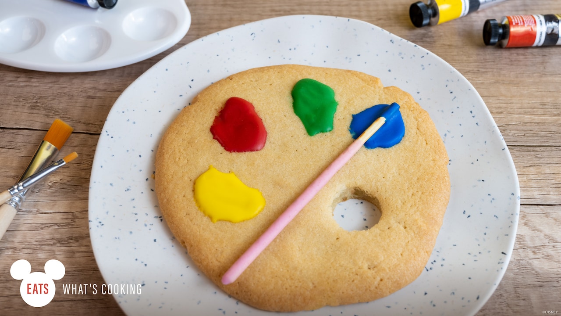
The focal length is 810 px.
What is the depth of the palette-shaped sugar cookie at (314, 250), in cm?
45.2
